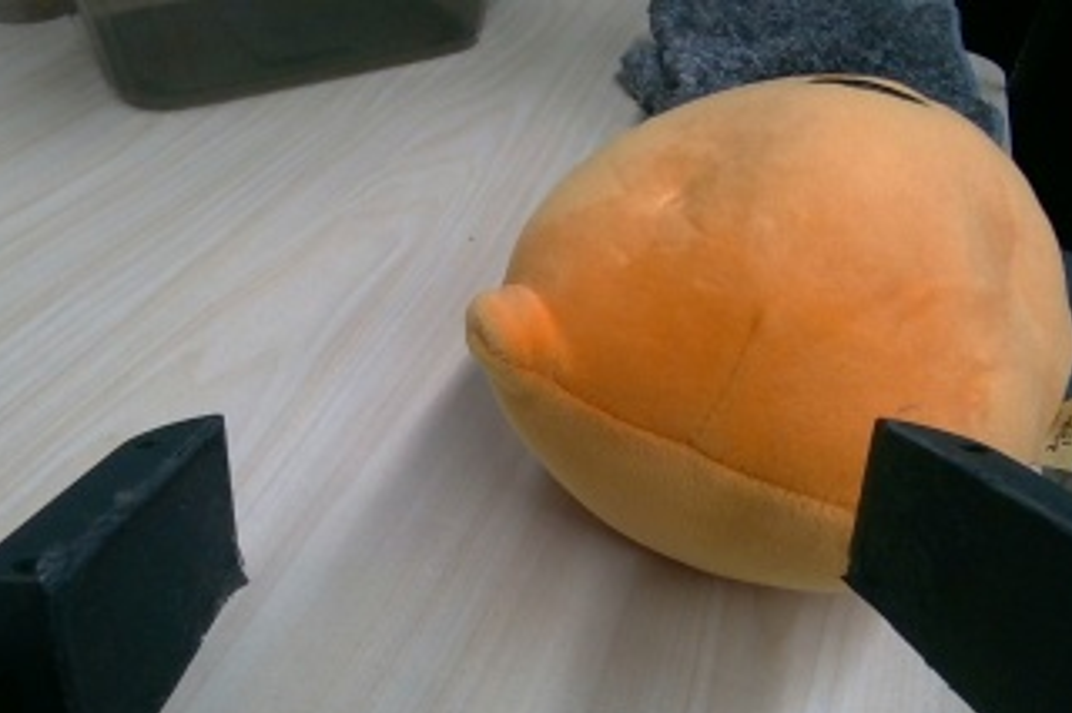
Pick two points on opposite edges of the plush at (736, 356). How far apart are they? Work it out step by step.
Actual size ≈ 12.4 cm
Edge pixels: (554, 476), (1017, 173)
Size in the image = √((1017 - 554)² + (476 - 173)²) = 553 px
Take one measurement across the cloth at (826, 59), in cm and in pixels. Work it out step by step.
Actual size ≈ 16.7 cm
Edge pixels: (628, 51), (967, 65)
Size in the image = √((967 - 628)² + (65 - 51)²) = 339 px
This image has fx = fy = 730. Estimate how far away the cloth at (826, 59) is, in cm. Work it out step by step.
Distance from the camera = focal length × actual size / size in the image = 730 × 16.7 / 339 = 36.0 cm
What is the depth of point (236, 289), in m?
0.26
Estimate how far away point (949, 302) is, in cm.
13.5
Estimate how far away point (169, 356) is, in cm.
23.5
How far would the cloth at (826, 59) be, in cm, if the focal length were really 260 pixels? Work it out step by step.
Distance from the camera = focal length × actual size / size in the image = 260 × 16.7 / 339 = 12.8 cm
